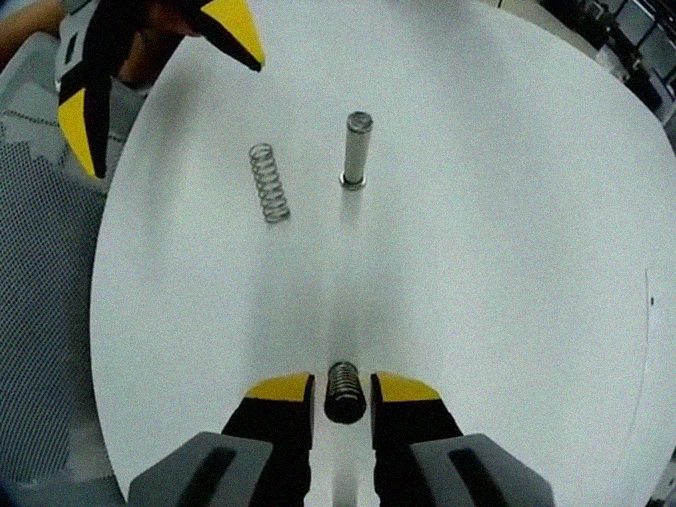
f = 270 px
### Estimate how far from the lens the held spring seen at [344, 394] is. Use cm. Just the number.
9.8

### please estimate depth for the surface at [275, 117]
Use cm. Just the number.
17.5

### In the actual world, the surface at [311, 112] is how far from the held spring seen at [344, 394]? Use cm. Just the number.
17.9

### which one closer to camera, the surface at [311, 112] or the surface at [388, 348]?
surface at [388, 348]

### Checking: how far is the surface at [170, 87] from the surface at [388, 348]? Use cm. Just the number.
29.3

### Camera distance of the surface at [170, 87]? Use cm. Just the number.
18.9

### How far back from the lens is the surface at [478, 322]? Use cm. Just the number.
14.4

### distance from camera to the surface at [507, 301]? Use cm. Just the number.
14.7

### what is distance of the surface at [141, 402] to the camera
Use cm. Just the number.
12.8

